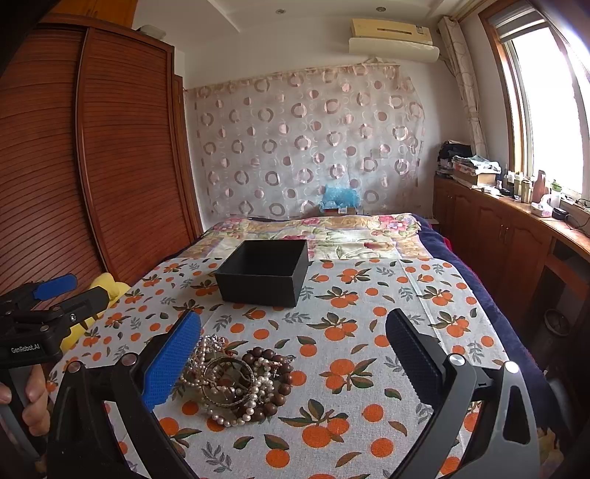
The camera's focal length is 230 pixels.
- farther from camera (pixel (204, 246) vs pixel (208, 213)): Pixel (208, 213)
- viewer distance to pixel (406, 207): 7 feet
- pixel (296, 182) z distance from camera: 7 feet
